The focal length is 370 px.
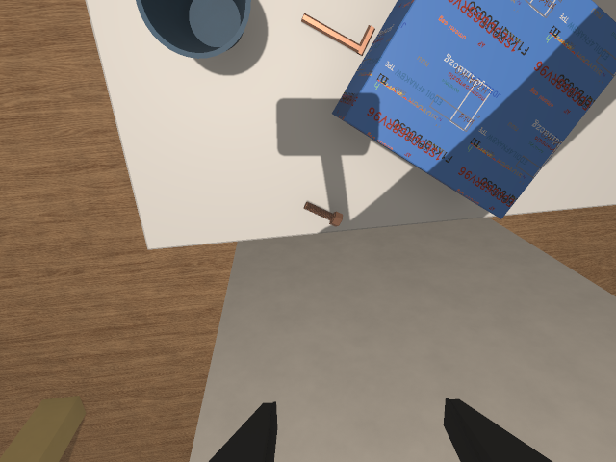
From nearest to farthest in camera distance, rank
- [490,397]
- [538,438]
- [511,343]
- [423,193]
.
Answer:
[423,193] < [538,438] < [490,397] < [511,343]

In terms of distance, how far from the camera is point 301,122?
0.331 meters

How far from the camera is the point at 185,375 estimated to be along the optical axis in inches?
62.43

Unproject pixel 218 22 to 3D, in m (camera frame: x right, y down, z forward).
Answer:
(-0.071, -0.164, 0.294)

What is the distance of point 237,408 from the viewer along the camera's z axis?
53.1cm

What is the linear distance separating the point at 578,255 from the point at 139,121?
5.782 feet

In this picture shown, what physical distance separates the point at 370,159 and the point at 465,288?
0.544 m

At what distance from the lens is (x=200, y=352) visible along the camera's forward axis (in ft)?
5.083

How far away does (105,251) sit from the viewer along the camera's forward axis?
4.433 ft

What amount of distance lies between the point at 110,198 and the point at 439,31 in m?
1.281

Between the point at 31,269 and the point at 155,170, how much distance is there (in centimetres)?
134.6

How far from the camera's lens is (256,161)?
0.340 meters

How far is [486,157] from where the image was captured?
29.5cm

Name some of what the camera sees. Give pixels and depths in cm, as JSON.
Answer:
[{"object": "box", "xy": [481, 88], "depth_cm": 27.5}, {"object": "hex key", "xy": [339, 36], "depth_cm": 30.3}, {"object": "cup", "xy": [195, 24], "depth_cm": 29.3}, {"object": "bolt", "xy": [325, 214], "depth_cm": 35.5}]

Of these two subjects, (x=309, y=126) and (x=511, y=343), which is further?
(x=511, y=343)

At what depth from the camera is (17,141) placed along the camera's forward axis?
1191 mm

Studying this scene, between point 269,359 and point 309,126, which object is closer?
point 309,126

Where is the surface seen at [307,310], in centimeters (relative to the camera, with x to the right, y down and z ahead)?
(-0.1, 15.8, 74.6)
